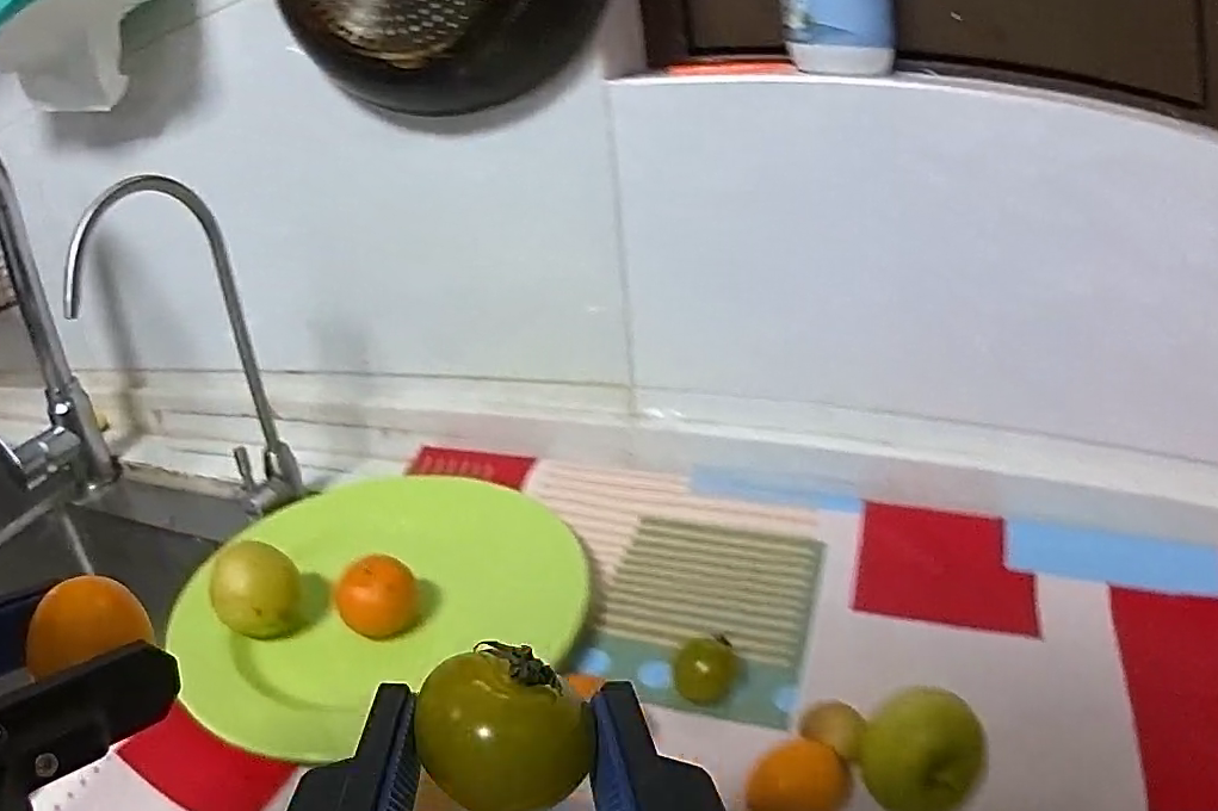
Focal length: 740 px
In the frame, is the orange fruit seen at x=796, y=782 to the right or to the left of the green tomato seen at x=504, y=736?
right

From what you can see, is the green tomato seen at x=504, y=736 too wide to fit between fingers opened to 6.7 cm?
no

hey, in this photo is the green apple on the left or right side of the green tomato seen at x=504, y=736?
right

